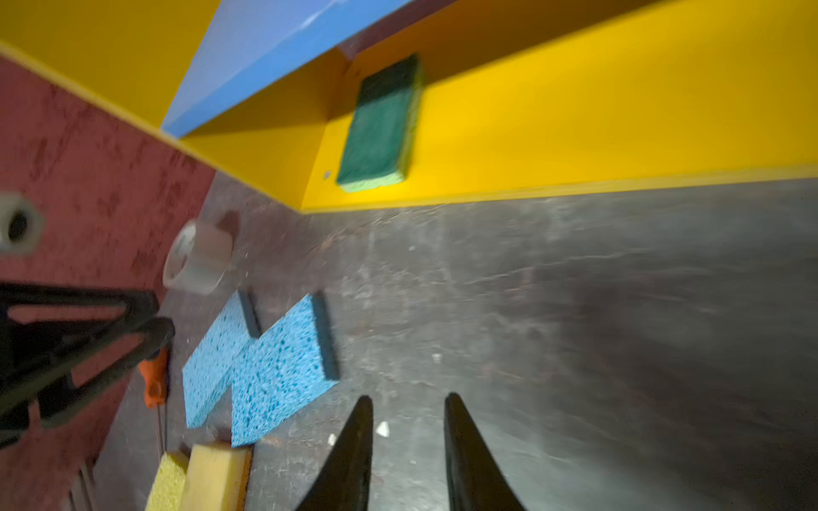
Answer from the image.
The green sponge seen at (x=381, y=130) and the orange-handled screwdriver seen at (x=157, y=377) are 0.42 m apart.
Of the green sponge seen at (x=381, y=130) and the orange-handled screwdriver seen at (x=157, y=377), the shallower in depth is the green sponge.
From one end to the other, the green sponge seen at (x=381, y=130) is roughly 0.12 m.
